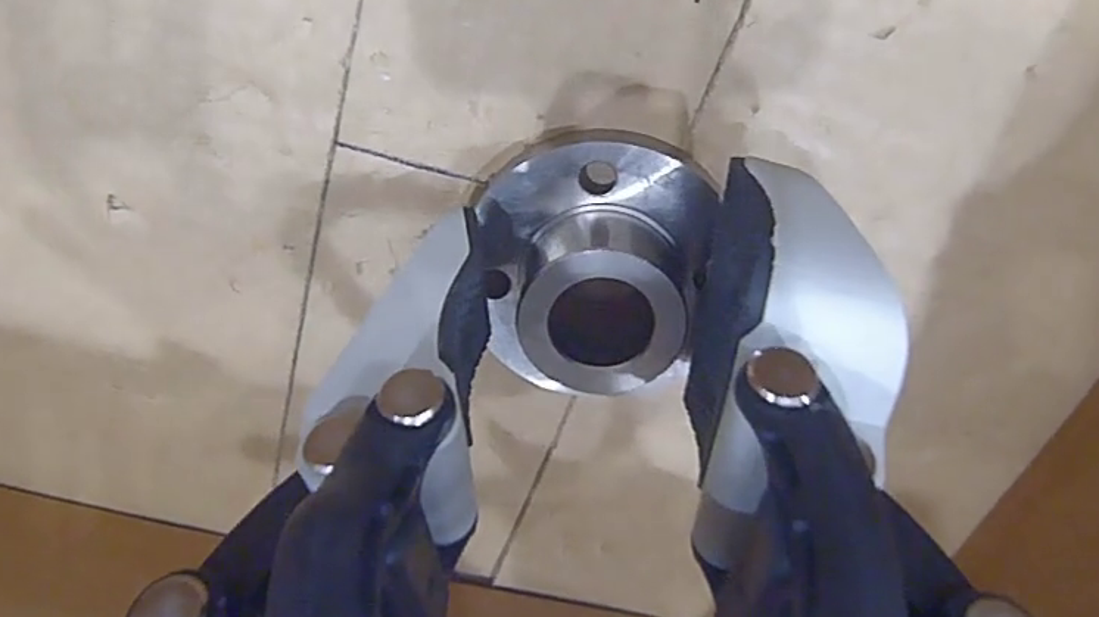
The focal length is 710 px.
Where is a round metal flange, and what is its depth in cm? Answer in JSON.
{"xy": [598, 227], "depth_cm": 11.9}
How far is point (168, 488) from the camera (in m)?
0.160
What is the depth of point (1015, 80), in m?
0.122
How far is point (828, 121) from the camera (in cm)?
12.5
